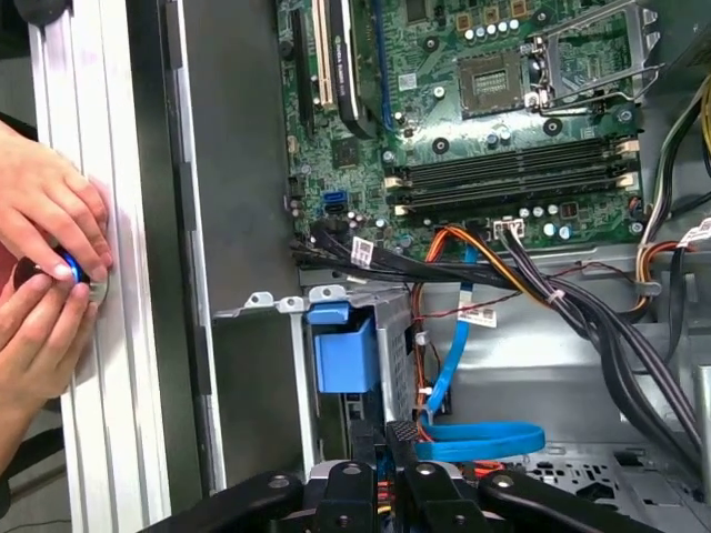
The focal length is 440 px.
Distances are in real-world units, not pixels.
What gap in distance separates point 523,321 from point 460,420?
0.293 ft

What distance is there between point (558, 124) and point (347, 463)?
27.1 cm

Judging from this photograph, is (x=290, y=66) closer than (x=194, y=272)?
No

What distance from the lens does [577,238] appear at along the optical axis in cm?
29.2

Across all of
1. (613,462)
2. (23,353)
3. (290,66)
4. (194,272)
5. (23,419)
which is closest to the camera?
(194,272)

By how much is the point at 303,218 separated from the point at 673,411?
0.853 ft

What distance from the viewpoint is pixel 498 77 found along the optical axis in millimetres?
305

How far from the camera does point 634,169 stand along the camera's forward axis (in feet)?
0.874

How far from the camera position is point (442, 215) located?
314 millimetres

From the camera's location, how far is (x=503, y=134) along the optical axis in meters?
0.299

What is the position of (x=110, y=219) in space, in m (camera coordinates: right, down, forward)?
(-0.238, -0.051, 0.431)

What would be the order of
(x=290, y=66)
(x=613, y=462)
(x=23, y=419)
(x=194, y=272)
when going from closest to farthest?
(x=194, y=272) → (x=613, y=462) → (x=290, y=66) → (x=23, y=419)

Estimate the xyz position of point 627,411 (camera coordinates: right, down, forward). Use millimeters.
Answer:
(122, 63, 195)

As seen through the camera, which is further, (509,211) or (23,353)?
(23,353)

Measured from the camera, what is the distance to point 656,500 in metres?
0.245

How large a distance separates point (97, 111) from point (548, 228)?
1.409 ft

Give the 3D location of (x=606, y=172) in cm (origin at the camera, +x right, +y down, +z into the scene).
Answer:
(16.1, -6.3, 27.7)

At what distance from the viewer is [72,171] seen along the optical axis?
41.8cm

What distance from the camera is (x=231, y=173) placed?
0.263 m

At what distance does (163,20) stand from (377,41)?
6.14 inches

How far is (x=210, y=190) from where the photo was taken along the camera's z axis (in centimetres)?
23.7

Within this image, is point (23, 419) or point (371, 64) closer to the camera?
point (371, 64)

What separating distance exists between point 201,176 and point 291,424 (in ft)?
0.617
